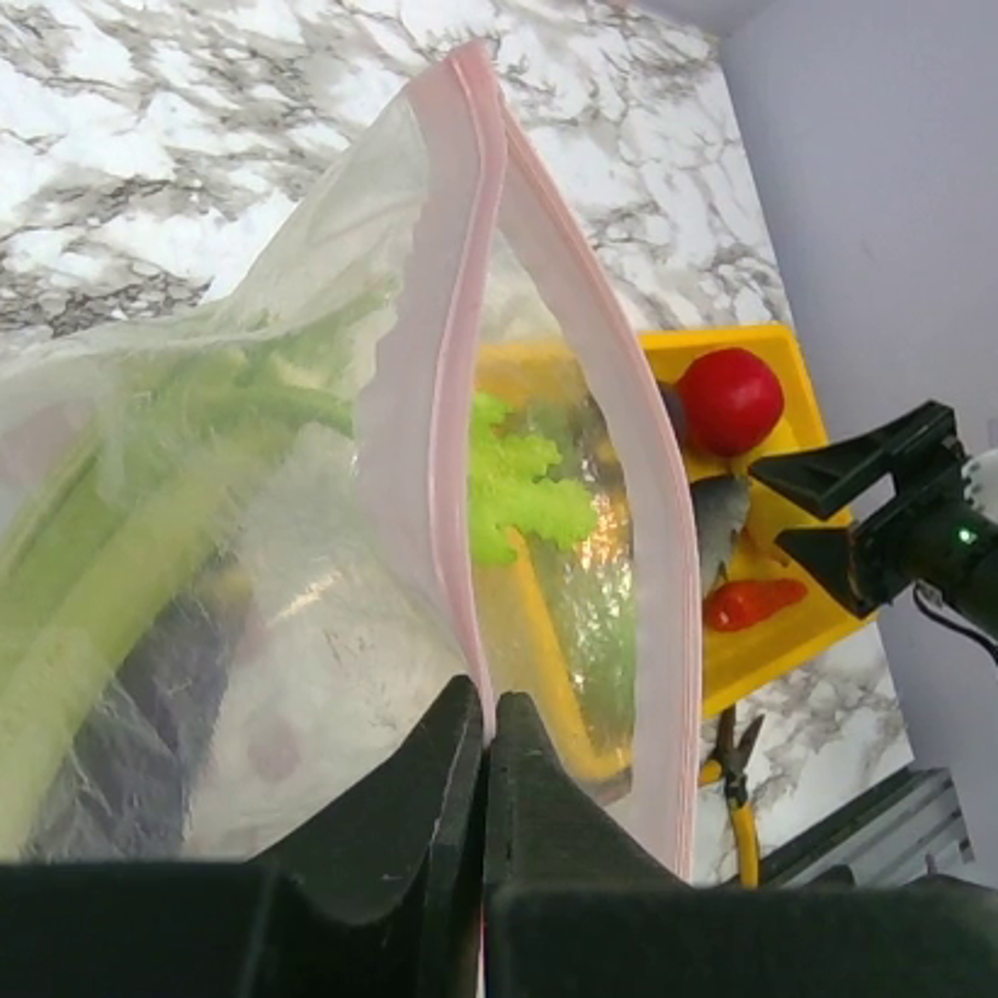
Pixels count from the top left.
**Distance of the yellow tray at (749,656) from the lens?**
approx. 692 mm

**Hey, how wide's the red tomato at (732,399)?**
approx. 73 mm

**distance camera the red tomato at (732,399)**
approx. 679 mm

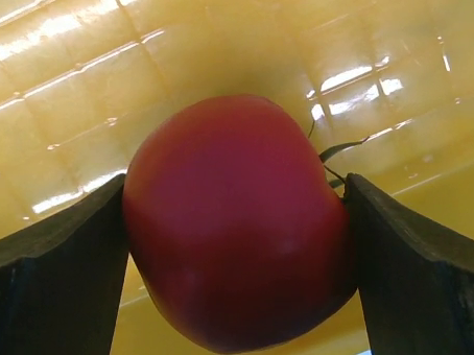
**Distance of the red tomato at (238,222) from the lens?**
approx. 106 mm

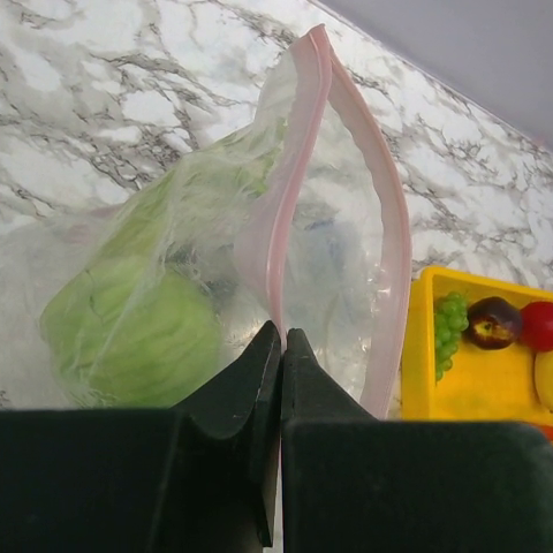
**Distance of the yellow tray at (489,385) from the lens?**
approx. 668 mm

